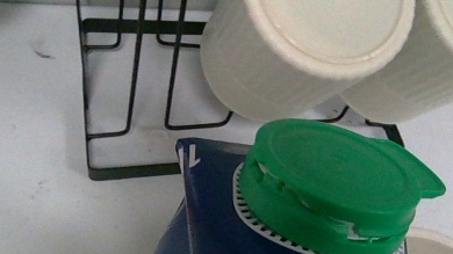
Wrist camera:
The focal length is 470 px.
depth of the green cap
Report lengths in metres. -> 0.073
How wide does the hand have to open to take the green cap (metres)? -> 0.028
